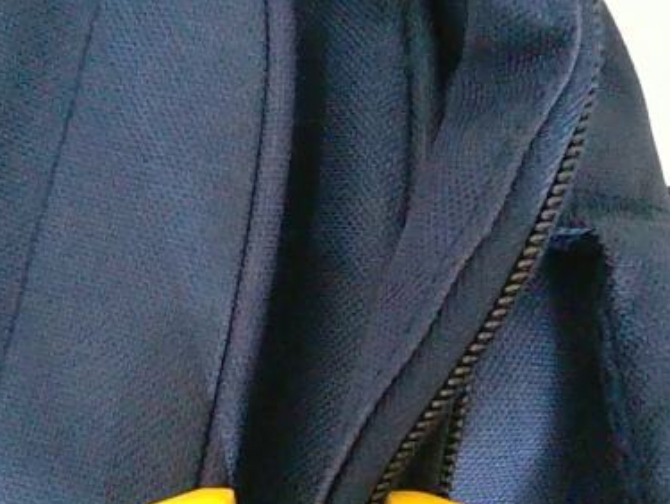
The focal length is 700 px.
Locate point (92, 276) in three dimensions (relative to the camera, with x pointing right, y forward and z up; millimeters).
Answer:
(-36, 103, -4)

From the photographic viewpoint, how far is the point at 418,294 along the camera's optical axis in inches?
3.41

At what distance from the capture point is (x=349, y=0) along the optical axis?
11.4 cm

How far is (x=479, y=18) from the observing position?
0.09 m

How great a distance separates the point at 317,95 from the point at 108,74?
3.2cm

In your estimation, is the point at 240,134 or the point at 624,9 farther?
the point at 624,9

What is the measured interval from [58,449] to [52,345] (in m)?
0.01

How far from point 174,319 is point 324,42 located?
0.163 ft

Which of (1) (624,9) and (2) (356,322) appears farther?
(1) (624,9)

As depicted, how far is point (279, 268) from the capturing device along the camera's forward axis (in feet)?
0.35

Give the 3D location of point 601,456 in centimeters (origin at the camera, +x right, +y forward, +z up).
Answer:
(4.0, 10.5, -3.1)

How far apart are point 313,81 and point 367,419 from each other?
0.06m

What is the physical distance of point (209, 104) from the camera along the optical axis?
10.6 centimetres

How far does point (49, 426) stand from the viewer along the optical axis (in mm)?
100

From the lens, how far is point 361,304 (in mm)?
102

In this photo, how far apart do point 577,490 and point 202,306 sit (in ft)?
0.21

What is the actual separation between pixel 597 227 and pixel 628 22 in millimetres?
84

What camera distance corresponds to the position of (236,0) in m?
0.11

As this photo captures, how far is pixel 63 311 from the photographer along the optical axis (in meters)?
0.10

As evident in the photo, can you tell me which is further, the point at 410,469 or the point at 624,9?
the point at 624,9

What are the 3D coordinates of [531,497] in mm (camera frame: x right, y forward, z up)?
(30, 104, -37)
